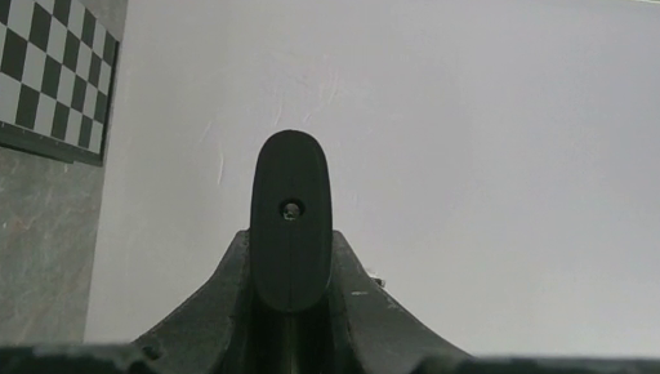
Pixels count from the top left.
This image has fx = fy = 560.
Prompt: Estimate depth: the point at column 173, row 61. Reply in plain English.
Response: The camera sees the point at column 173, row 61 at a depth of 84.9 centimetres.

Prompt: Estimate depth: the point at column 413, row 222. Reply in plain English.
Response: The camera sees the point at column 413, row 222 at a depth of 87.8 centimetres.

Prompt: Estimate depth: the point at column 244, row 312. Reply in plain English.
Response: The camera sees the point at column 244, row 312 at a depth of 9.2 centimetres.

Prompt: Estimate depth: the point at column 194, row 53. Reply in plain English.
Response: The camera sees the point at column 194, row 53 at a depth of 85.3 centimetres.

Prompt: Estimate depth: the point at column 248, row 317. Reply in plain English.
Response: The camera sees the point at column 248, row 317 at a depth of 9.2 centimetres.

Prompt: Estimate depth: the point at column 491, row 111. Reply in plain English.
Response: The camera sees the point at column 491, row 111 at a depth of 89.4 centimetres.

